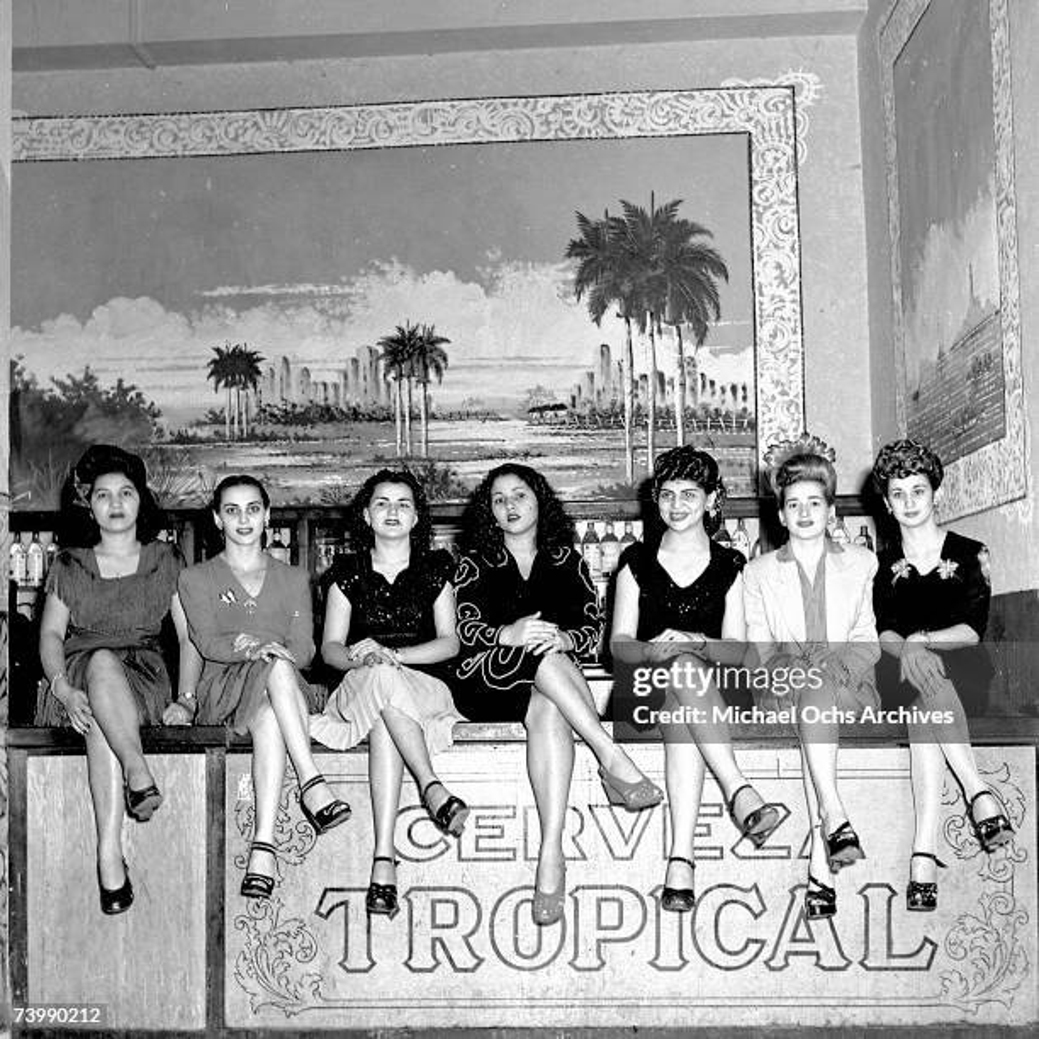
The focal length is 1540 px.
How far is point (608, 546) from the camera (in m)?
5.949
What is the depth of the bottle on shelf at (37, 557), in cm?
585.5
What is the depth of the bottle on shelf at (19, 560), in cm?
586.7
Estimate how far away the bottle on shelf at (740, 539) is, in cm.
587.9
